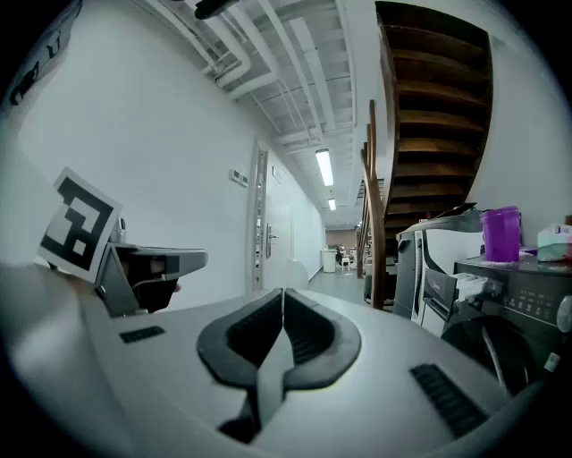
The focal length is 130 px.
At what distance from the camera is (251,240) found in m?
1.180

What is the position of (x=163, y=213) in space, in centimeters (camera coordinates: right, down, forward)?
(-62.2, -5.8, 54.7)

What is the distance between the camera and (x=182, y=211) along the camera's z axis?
2.133 ft

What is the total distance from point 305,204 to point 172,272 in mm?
2917

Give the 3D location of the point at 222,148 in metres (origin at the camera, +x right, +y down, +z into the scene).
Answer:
(-0.489, -0.601, 0.920)

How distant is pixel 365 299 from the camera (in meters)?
1.824

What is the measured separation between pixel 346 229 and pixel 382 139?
322.7 cm

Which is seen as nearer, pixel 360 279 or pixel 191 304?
pixel 191 304

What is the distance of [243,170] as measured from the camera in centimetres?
114.4

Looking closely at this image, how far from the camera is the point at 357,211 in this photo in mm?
3781

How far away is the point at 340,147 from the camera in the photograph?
207.5cm

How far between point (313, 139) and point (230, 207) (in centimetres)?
161.9

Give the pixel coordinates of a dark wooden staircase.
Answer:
(430, 107)

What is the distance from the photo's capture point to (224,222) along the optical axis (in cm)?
93.9

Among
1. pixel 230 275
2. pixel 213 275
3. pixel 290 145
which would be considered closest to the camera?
pixel 213 275

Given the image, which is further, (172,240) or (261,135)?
(261,135)

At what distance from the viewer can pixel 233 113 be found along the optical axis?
0.992 meters

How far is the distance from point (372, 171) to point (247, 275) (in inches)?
77.13
